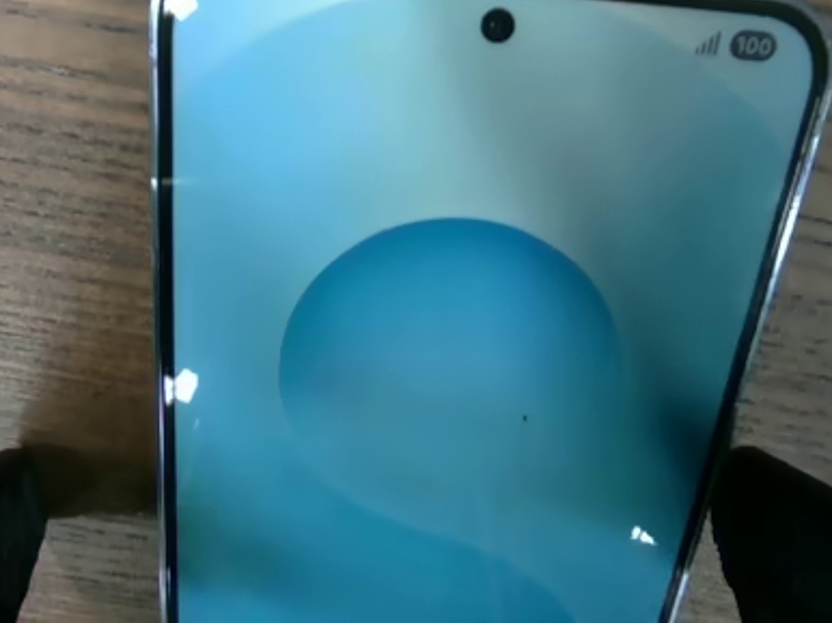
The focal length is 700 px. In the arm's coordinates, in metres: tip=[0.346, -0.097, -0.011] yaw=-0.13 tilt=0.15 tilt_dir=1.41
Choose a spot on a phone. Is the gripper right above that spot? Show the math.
Phone: at (419, 570)
Where the gripper would land: (380, 483)
Gap right in the picture ≈ 0.005 m
Gap up in the picture ≈ -0.010 m
Picture right, in the arm's axes = (cos(yaw), sin(yaw)) = (cos(-0.13), sin(-0.13)) = (0.992, -0.130)
Picture up, in the arm's axes = (-sin(yaw), cos(yaw)) = (0.130, 0.992)
Move = gap right * picture right + gap up * picture up = 0.005 * (0.992, -0.130) + (-0.010) * (0.130, 0.992) = (0.004, -0.011) m
New position = tip + move = (0.346, -0.097) + (0.004, -0.011) = (0.350, -0.108) m
Length of the move = sqrt(0.004^2 + (-0.011)^2) = 0.012 m
Lined up (within 0.02 m)? 0.012 < 0.02, so yes
